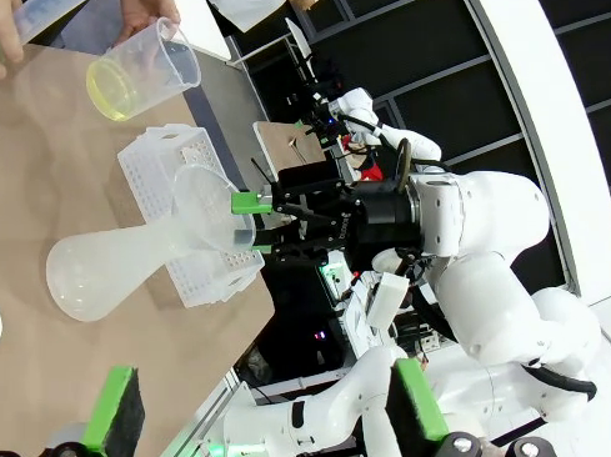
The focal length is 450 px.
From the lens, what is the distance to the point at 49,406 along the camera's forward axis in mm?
382

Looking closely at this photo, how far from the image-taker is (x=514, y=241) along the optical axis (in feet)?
1.552

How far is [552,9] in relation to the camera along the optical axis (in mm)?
3598

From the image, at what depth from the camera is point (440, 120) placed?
440.3 centimetres

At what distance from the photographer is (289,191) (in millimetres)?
421

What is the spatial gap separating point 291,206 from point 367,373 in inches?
20.49

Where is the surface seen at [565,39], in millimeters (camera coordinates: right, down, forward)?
(2564, -1853, 3658)

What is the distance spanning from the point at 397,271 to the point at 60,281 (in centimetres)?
35.6

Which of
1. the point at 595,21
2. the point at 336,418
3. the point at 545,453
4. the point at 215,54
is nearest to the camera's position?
the point at 545,453

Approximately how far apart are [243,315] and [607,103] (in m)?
4.499

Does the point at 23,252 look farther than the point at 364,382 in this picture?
No

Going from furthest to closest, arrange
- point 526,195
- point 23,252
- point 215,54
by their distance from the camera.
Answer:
point 215,54, point 526,195, point 23,252

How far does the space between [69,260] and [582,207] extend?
4799 millimetres

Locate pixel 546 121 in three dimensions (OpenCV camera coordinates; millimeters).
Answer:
(2377, -1057, 3943)

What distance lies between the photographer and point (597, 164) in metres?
3.920

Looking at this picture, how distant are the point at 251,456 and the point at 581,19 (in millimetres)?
4678

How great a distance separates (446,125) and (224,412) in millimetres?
4131

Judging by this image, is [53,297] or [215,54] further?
[215,54]

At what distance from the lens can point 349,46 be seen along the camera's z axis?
14.584 ft

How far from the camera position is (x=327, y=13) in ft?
14.392

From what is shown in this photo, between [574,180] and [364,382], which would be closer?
[364,382]

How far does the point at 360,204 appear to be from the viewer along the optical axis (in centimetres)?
42.9

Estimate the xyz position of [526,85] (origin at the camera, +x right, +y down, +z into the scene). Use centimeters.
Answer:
(215.8, -139.0, 389.8)
